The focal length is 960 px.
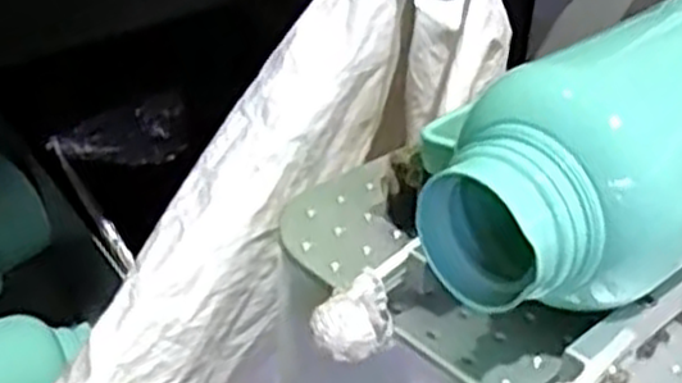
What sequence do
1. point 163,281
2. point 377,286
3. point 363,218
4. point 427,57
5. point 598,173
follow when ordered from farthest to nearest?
point 427,57, point 163,281, point 363,218, point 377,286, point 598,173

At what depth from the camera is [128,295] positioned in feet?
2.50

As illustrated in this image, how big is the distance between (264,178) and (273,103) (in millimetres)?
68

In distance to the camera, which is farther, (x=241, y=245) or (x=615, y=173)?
(x=241, y=245)

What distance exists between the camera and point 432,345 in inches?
19.25

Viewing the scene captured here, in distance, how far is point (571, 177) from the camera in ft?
1.46

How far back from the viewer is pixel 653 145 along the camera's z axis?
0.46 meters

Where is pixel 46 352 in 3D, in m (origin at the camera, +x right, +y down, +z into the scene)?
(-0.281, 0.154, 0.934)

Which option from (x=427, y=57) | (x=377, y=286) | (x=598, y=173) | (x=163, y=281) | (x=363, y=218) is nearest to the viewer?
(x=598, y=173)

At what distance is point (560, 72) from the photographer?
0.47m

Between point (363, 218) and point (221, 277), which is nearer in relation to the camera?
point (363, 218)

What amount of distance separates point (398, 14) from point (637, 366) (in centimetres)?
48.3

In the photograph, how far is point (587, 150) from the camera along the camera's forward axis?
0.45 m

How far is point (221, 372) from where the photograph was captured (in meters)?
0.86

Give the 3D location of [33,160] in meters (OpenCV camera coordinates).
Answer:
(-0.302, -0.031, 0.955)

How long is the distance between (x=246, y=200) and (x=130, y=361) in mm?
157

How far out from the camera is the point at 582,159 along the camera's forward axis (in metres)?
0.45

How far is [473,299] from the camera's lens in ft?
1.51

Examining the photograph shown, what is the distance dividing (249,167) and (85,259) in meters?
0.28

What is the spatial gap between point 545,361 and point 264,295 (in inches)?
16.18

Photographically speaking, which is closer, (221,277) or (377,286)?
(377,286)

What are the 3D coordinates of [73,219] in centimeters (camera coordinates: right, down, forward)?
(-27.5, 2.9, 100.0)
